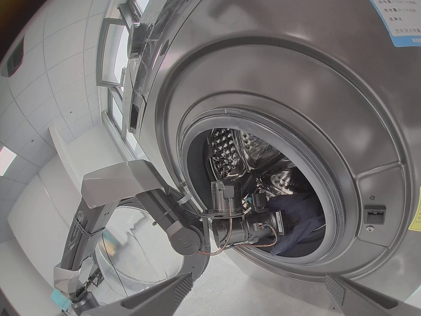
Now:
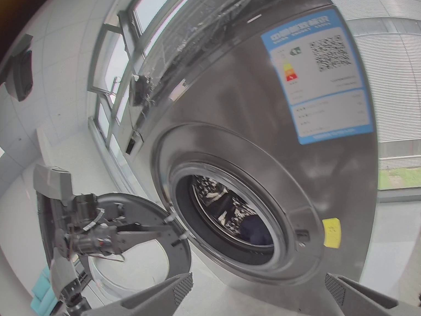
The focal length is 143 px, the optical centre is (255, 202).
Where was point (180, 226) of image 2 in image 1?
[195, 208]
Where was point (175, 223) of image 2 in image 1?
[189, 205]
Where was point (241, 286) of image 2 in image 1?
[265, 278]
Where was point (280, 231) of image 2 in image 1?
[340, 206]
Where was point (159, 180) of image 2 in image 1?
[168, 150]
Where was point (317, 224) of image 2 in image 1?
[407, 195]
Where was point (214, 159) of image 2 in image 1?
[242, 97]
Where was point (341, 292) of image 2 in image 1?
on the gripper
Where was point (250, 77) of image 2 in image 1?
out of view
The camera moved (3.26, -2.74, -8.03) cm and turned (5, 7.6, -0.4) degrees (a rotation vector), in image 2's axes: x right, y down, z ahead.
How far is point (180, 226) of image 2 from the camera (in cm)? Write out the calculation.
In image 1: (195, 208)
Lens distortion: too large to triangulate
Depth ≈ 44.4 cm
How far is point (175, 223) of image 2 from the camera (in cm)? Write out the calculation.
In image 1: (189, 205)
Lens distortion: too large to triangulate
Depth ≈ 42.6 cm
